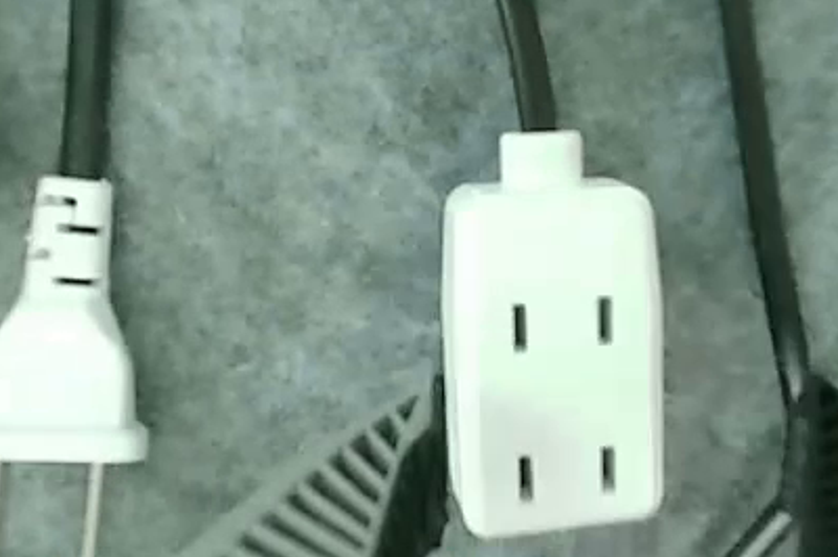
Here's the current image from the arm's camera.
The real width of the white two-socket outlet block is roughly 32 mm.
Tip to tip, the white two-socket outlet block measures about 57 mm.
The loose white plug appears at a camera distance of 127 mm.
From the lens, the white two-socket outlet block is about 133 mm away.
